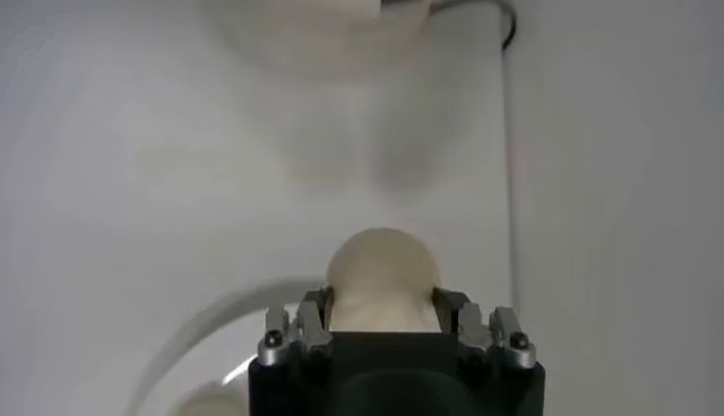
[INFO] the spot at pixel (x=265, y=55) depth (from camera): 41.7 centimeters
[INFO] camera range to the spot at pixel (x=304, y=34): 42.0 centimeters
[INFO] extra camera distance the spot at pixel (x=531, y=105) compared to the spot at pixel (x=119, y=79): 11.8 centimeters
[INFO] the spot at pixel (x=458, y=240) camera range: 44.6 centimeters
[INFO] the spot at pixel (x=388, y=357) camera depth: 15.2 centimeters
[INFO] the spot at pixel (x=376, y=65) observed depth: 45.2 centimeters
[INFO] straight-line distance the spot at pixel (x=388, y=357) to the spot at pixel (x=119, y=79): 39.3 centimeters
